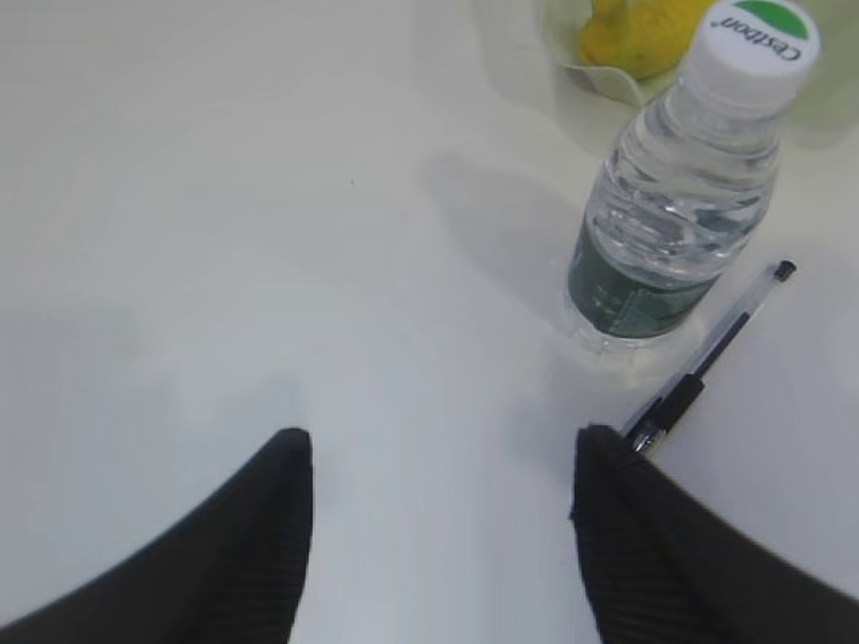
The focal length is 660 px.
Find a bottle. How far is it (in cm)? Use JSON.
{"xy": [678, 201], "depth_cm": 21.5}
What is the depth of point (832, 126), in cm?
37.3
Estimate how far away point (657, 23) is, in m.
0.352
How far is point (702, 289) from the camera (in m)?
0.258
